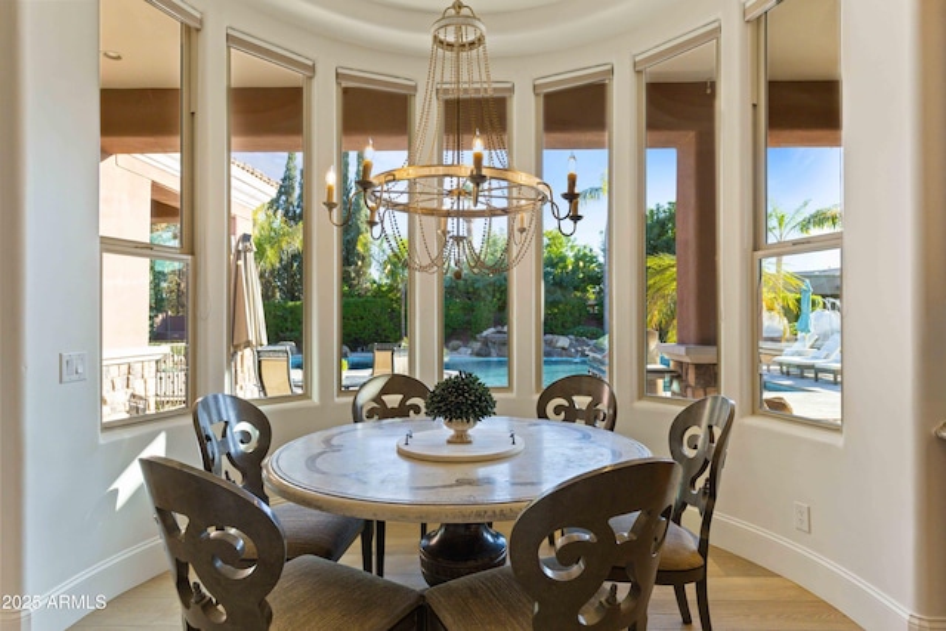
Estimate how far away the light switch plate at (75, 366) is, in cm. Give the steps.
Opposite edges: (73, 352), (73, 382)
Physical size ~ 12.9 cm
Apparent size = 382 - 352 = 30 px
Focal length ~ 550 px
Distance from the camera = focal length * physical size / apparent size = 550 * 12.9 / 30 = 236.5 cm
